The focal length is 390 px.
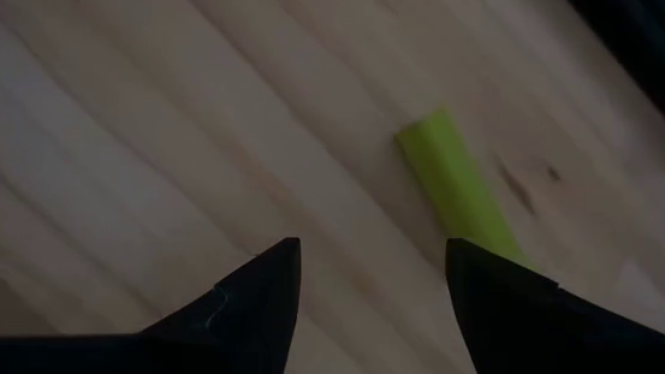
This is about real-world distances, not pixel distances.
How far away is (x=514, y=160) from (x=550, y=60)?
51 mm

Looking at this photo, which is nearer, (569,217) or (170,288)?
(170,288)

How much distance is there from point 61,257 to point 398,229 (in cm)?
12.7

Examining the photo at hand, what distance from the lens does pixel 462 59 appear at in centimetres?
17.1

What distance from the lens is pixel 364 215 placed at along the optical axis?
16.0cm

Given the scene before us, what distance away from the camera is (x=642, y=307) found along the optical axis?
0.592 ft

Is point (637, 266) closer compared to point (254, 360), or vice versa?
point (254, 360)

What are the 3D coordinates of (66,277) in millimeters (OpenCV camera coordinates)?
(-95, 32, 140)

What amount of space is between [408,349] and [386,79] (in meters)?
0.112

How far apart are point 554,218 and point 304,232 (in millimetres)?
114

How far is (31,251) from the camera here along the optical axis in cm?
13.8

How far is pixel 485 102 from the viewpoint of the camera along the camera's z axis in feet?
0.563

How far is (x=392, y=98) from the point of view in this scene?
6.47 inches

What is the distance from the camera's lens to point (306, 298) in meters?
0.154

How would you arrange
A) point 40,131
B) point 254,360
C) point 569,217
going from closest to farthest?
point 254,360 → point 40,131 → point 569,217

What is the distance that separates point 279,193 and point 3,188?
0.097m

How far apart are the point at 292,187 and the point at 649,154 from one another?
0.173 meters

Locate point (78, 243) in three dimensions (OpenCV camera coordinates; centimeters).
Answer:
(-9.2, 2.0, 14.1)

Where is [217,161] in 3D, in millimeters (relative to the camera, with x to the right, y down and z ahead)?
(-44, -10, 151)

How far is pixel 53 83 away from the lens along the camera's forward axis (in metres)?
0.142

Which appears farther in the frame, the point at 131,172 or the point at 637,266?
the point at 637,266

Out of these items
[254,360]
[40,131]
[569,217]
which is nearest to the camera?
[254,360]

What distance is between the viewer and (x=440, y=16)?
0.558 feet
